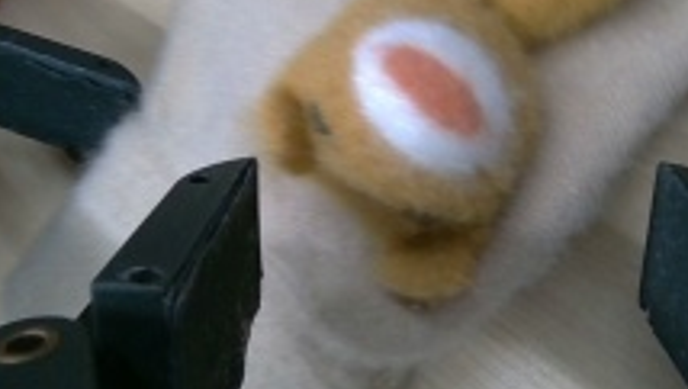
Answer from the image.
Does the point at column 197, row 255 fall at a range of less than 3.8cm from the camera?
Nope.
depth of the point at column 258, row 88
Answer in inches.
4.9in.
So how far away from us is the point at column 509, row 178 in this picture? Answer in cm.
10.7cm.
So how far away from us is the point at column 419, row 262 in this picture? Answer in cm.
11.0cm.
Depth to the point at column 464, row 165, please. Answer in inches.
3.9in.
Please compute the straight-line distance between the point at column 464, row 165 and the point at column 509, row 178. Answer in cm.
1.1cm.
